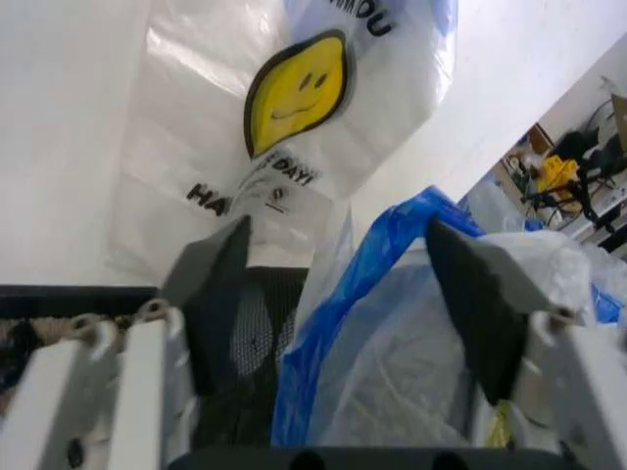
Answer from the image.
the spot at pixel (509, 90) z-depth: 19.6 inches
nearer of the spot at pixel (133, 136) and the spot at pixel (371, 70): the spot at pixel (133, 136)
farther from camera (the spot at pixel (415, 27) vs the spot at pixel (210, 118)): the spot at pixel (415, 27)
less depth (the spot at pixel (507, 365) vs the spot at pixel (331, 81)): the spot at pixel (507, 365)
the spot at pixel (507, 365)–the spot at pixel (133, 136) distance: 11.1 inches
